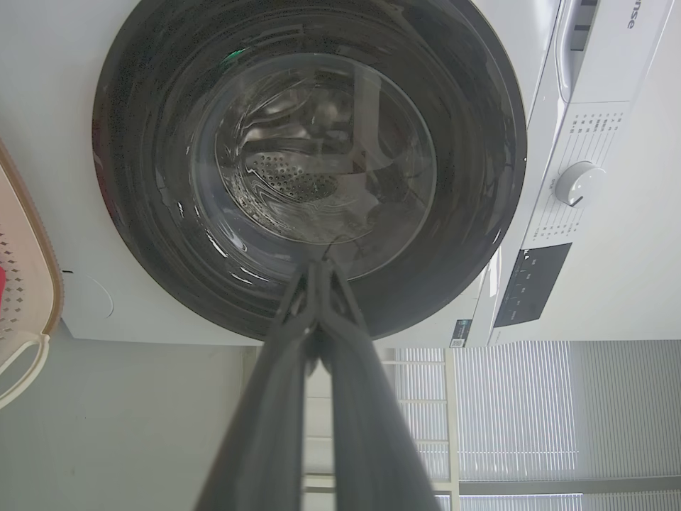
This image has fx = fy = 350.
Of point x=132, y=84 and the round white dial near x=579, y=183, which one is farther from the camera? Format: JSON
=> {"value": "round white dial near x=579, y=183"}
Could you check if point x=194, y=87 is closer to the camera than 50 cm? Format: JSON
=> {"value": true}
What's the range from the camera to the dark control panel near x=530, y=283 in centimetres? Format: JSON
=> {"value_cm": 52.8}
